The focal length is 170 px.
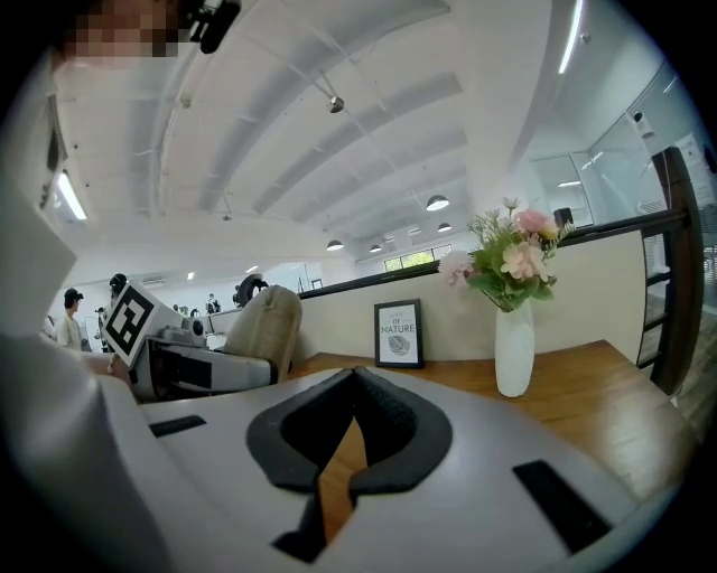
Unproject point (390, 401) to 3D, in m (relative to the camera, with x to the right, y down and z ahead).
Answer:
(0.016, 0.054, 0.068)

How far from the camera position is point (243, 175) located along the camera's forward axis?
2582mm

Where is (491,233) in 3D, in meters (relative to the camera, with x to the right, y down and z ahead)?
(0.196, -0.073, 0.203)

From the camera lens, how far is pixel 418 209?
5112mm

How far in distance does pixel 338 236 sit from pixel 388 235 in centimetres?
172.4

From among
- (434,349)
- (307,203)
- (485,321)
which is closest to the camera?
(485,321)

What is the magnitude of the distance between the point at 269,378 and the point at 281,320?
48 mm

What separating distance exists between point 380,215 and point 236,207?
13.519ft

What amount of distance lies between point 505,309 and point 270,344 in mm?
337

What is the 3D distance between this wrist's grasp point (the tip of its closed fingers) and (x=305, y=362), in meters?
0.639

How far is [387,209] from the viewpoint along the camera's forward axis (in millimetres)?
4979

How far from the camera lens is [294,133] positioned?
2.164 meters

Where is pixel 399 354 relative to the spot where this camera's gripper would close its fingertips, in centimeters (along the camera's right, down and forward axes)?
(13.4, 15.6, 36.2)

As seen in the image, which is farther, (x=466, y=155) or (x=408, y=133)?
(x=466, y=155)

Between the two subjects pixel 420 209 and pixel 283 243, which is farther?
pixel 420 209

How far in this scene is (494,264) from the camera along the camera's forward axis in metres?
0.194

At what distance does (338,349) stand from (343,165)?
377.1cm

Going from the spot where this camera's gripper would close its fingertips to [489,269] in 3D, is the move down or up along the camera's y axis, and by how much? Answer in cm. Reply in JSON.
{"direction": "up", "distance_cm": 7.4}

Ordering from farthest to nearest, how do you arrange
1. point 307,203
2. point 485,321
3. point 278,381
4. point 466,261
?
point 307,203
point 485,321
point 466,261
point 278,381

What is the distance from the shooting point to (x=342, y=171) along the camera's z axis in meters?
3.364

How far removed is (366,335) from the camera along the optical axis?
0.587m

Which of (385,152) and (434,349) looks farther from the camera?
(385,152)

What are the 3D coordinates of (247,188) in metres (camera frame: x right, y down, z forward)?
(-2.342, -2.035, 2.983)

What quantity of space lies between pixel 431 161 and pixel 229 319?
4655 mm

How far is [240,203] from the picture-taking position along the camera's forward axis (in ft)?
10.847

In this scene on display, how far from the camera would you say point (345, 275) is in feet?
18.670

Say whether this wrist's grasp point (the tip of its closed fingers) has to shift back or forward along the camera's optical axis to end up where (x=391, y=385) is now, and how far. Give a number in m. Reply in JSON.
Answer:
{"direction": "back", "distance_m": 0.029}
